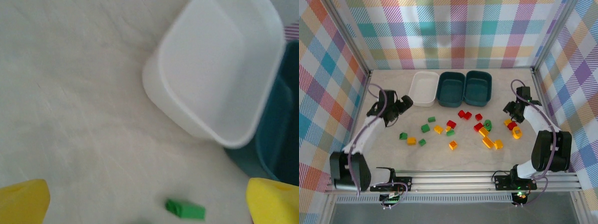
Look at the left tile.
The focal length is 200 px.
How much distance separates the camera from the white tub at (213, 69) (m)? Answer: I'd estimate 0.32 metres.
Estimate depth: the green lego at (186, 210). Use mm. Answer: The green lego at (186, 210) sits about 231 millimetres away.
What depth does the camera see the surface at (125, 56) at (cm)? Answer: 25 centimetres or so.
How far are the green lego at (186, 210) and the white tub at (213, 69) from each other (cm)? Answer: Estimated: 22 centimetres.
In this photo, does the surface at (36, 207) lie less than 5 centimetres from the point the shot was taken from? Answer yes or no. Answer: No.
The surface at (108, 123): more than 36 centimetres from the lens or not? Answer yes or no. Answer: No.
